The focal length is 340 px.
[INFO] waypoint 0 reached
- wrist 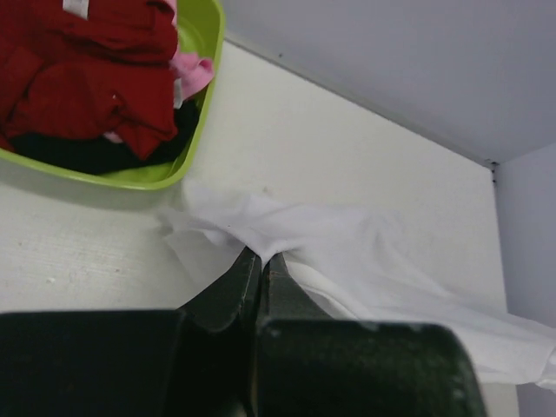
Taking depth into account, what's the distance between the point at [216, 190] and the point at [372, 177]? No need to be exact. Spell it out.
three hundred thirty-one millimetres

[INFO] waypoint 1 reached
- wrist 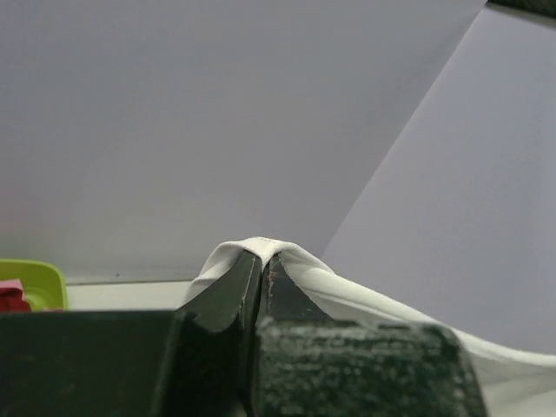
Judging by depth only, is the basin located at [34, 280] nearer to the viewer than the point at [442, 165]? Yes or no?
yes

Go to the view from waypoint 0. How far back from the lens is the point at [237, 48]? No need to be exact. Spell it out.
six hundred twenty-two millimetres

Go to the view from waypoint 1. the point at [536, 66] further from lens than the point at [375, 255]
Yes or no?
no

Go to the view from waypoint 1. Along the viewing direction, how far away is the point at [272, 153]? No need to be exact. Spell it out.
eight hundred thirty-four millimetres

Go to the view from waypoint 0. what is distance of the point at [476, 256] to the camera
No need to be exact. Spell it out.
seven hundred seventy millimetres

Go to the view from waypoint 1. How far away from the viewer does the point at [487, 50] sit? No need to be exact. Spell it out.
eight hundred sixteen millimetres

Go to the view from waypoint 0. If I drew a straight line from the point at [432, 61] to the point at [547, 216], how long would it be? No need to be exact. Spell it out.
four hundred eighty-four millimetres

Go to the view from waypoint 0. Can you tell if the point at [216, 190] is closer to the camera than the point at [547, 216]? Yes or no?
yes

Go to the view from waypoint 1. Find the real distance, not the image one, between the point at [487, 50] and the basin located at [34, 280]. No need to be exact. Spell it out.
one thousand one hundred fifty-five millimetres

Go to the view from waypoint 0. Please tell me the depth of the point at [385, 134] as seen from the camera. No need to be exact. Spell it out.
seven hundred forty-four millimetres

